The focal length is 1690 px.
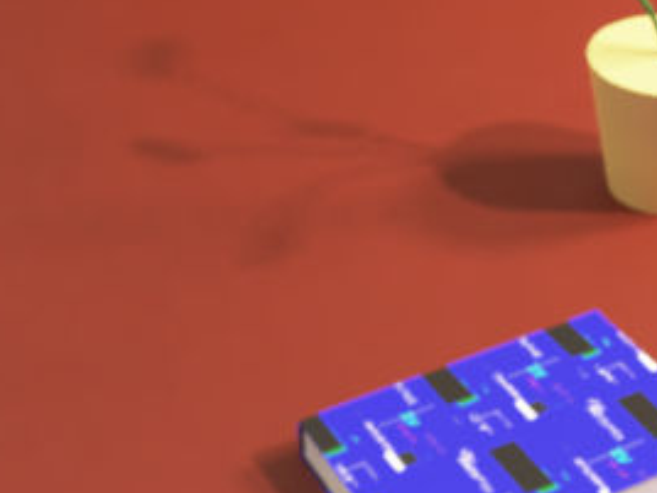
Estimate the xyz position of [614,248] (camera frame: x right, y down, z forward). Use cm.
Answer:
(16.2, 0.2, 95.9)

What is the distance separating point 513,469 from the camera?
30.71 inches

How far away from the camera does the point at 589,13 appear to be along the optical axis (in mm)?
1201

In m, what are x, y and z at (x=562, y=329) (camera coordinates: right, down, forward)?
(0.119, 0.042, 0.863)

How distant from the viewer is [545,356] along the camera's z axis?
846 millimetres

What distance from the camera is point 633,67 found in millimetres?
952

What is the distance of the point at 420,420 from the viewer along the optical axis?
812 millimetres

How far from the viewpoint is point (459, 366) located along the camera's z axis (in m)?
0.843

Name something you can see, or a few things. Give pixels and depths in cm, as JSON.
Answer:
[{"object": "book", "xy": [511, 457], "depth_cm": 78.7}]

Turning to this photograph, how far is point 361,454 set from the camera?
0.794m

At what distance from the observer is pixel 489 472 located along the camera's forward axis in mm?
780
